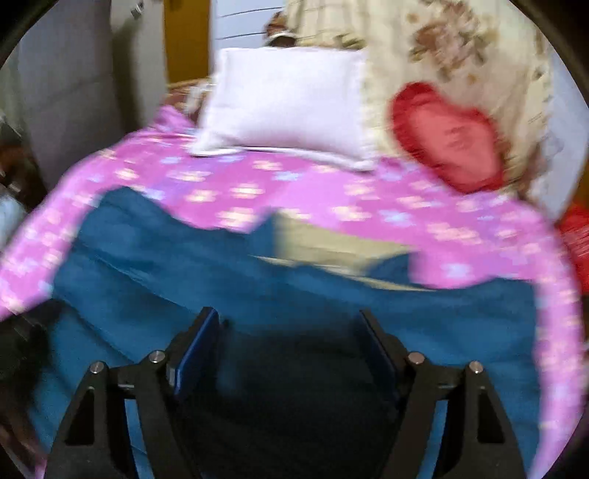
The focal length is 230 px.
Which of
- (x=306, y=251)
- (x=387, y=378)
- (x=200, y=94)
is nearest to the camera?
(x=387, y=378)

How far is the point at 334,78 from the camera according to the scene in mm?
420

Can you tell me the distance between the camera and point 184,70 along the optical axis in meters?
0.76

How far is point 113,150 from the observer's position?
0.42 metres

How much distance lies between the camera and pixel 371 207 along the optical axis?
33.4 cm

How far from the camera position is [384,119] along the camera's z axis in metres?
0.55

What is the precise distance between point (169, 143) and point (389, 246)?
0.58 meters

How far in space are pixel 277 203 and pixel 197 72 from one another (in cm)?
97.6

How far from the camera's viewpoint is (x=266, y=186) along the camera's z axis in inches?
14.02

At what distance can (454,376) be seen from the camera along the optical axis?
5.8 cm

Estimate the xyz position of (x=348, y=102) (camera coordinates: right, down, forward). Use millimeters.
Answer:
(151, -351, 431)

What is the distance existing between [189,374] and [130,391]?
26 millimetres

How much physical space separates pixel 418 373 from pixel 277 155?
17.93 inches

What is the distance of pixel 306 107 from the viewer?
416 mm

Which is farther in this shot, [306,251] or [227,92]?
[227,92]

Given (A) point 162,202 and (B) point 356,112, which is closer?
(A) point 162,202

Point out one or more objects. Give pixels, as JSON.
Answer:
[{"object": "jacket", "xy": [257, 280]}]

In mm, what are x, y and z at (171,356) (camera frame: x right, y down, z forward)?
(-43, 40, 72)
